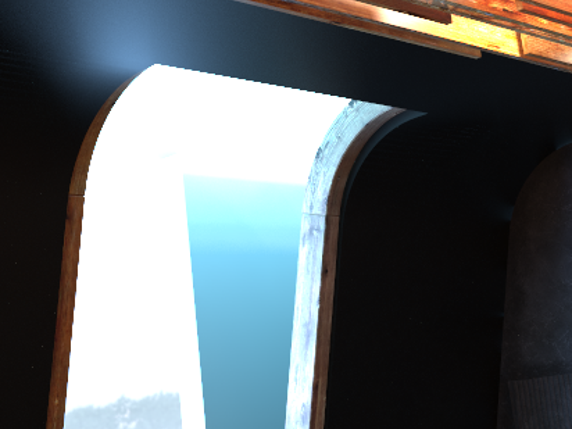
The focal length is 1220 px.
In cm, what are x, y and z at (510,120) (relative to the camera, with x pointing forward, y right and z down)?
(648, 119, -51)

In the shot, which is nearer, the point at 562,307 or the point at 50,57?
the point at 50,57

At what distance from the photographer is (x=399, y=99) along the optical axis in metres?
5.77

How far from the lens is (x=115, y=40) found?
4.51 metres

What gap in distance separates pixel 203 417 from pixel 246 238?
3.81 feet

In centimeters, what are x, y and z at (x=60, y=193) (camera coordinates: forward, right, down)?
(517, -96, -9)

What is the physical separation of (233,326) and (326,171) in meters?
1.44

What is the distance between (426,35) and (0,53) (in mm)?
1591

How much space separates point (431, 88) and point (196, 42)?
1435 mm

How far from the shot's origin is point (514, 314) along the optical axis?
24.7 ft

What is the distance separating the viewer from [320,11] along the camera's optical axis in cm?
416

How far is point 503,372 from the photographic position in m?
7.55

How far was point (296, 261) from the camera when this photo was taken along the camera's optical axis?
7.91m

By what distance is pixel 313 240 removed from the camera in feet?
21.2

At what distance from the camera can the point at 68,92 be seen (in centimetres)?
490

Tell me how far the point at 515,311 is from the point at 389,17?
3.58 m

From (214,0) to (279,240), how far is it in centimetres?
375

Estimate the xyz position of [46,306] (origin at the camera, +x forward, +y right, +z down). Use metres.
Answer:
(5.17, -1.01, 0.38)

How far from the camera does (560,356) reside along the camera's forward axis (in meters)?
7.28
